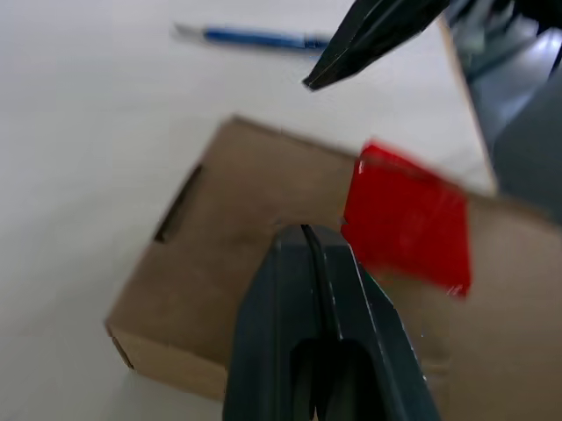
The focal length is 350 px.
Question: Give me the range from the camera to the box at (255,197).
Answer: 11.2 cm

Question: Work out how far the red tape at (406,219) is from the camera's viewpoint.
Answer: 10.6 cm

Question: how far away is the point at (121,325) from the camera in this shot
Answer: 8.4 cm

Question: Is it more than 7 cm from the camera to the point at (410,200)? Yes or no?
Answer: Yes

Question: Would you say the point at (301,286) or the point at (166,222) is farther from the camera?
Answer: The point at (166,222)

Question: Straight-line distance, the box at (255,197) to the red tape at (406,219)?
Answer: 4.7 cm

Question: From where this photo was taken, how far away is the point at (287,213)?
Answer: 10.7 cm

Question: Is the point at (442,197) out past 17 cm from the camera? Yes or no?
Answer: No

